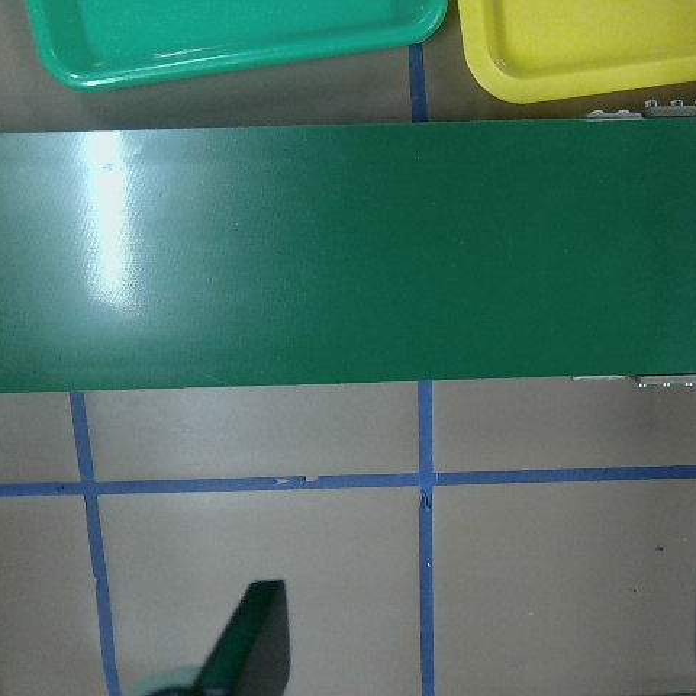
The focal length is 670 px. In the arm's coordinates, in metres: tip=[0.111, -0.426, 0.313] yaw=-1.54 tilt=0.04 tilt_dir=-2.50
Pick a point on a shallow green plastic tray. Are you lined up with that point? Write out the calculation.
Shallow green plastic tray: pixel (97, 44)
Where the gripper would land: (450, 386)
Gap right in the picture ≈ -0.217 m
Gap up in the picture ≈ 0.217 m
Picture right, in the arm's axes = (cos(yaw), sin(yaw)) = (cos(-1.54), sin(-1.54)) = (0.031, -1.000)
Picture up, in the arm's axes = (-sin(yaw), cos(yaw)) = (1.000, 0.031)
Move = gap right × picture right + gap up × picture up = -0.217 × (0.031, -1.000) + 0.217 × (1.000, 0.031) = (0.210, 0.224) m
Target = tip + move = (0.111, -0.426) + (0.210, 0.224) = (0.321, -0.202) m
Distance to move = √(0.210² + 0.224²) = 0.307 m
Lined up (within 0.02 m)? 0.307 ≥ 0.02, so no
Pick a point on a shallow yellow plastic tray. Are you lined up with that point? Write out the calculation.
Shallow yellow plastic tray: pixel (529, 50)
Where the gripper would land: (450, 386)
Gap right in the picture ≈ 0.057 m
Gap up in the picture ≈ 0.207 m
Picture right, in the arm's axes = (cos(yaw), sin(yaw)) = (cos(-1.54), sin(-1.54)) = (0.031, -1.000)
Picture up, in the arm's axes = (-sin(yaw), cos(yaw)) = (1.000, 0.031)
Move = gap right × picture right + gap up × picture up = 0.057 × (0.031, -1.000) + 0.207 × (1.000, 0.031) = (0.209, -0.051) m
Target = tip + move = (0.111, -0.426) + (0.209, -0.051) = (0.320, -0.477) m
Distance to move = √(0.209² + (-0.051)²) = 0.215 m
Lined up (within 0.02 m)? 0.215 ≥ 0.02, so no
